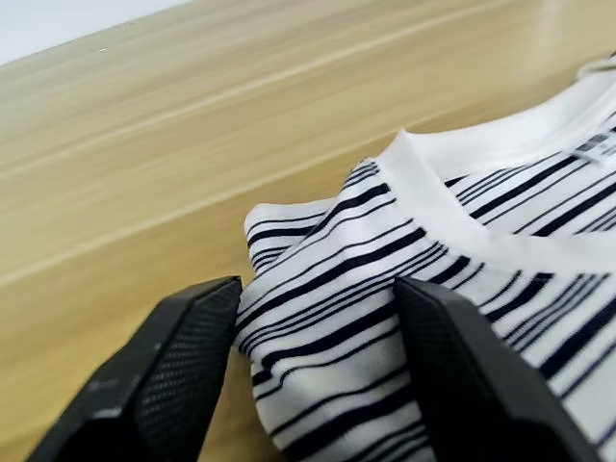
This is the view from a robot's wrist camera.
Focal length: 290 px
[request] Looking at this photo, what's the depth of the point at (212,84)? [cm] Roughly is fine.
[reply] Approximately 23 cm
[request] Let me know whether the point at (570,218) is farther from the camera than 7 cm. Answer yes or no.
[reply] Yes
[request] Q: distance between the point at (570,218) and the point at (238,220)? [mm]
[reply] Approximately 133 mm
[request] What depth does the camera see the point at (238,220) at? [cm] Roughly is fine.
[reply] Approximately 14 cm
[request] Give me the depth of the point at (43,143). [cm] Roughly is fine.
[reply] Approximately 21 cm
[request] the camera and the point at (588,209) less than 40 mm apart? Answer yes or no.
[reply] No
